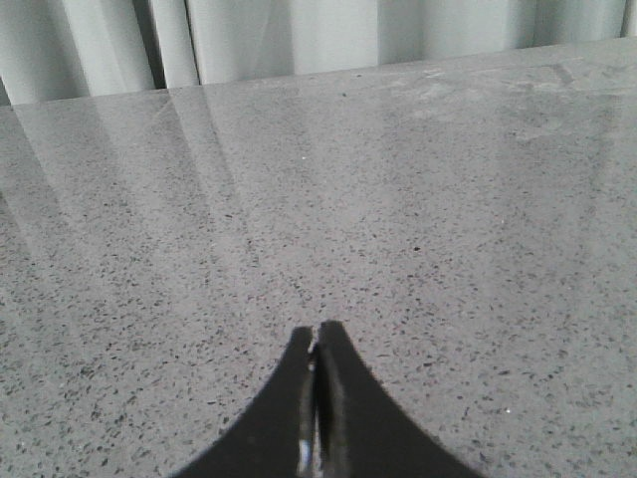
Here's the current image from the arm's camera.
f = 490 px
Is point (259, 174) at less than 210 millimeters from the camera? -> No.
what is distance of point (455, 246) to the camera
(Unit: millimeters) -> 262
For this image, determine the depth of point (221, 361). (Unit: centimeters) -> 20.9
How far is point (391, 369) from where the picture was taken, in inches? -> 7.7
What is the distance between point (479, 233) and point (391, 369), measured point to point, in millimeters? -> 110
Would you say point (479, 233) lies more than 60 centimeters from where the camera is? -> No.
